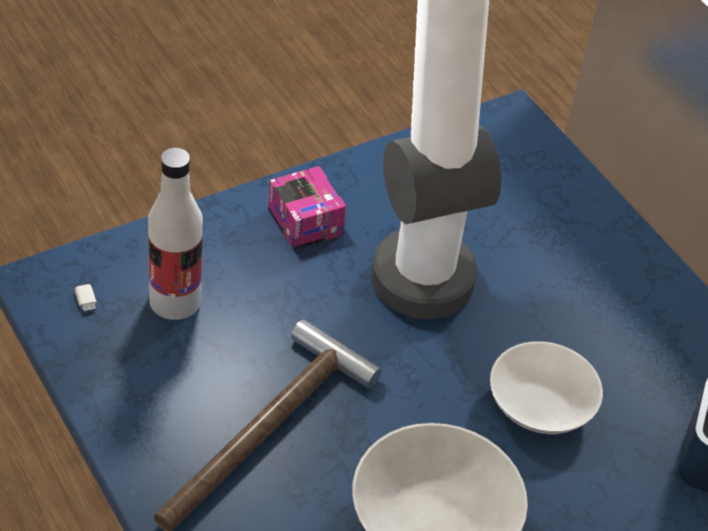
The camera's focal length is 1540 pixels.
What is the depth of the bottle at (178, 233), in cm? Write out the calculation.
True span ≈ 5.8 cm
Endpoints: (149, 233), (202, 233)
Span in pixels = 202 - 149 = 53 px
Depth = focal length · true span / span in pixels = 1540 · 5.8 / 53 = 168.5 cm
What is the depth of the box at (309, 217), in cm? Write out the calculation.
True span ≈ 8.9 cm
Endpoints: (296, 173), (317, 241)
Span in pixels = √((317 - 296)² + (241 - 173)²) = 71 px
Depth = focal length · true span / span in pixels = 1540 · 8.9 / 71 = 193.0 cm
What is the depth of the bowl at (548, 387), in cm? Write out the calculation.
True span ≈ 12.5 cm
Endpoints: (491, 387), (602, 387)
Span in pixels = 602 - 491 = 111 px
Depth = focal length · true span / span in pixels = 1540 · 12.5 / 111 = 173.4 cm
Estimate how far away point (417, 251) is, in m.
1.772
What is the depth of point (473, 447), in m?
1.656
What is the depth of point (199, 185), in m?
3.256
